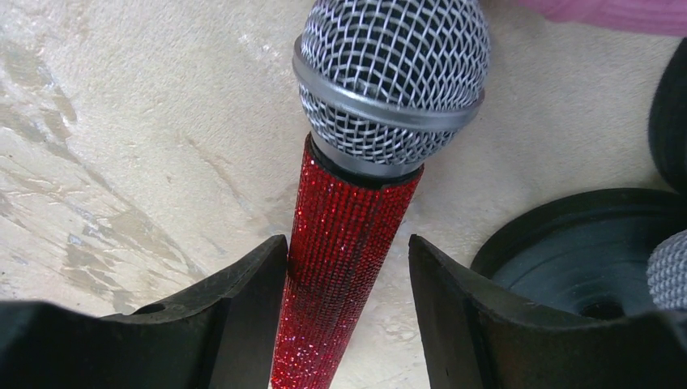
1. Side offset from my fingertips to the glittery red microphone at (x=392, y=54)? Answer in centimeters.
From here, 1.1 cm to the right.
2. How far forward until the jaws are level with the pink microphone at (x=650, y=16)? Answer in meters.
It's 0.026 m.
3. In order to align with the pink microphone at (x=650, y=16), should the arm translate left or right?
Should be right.
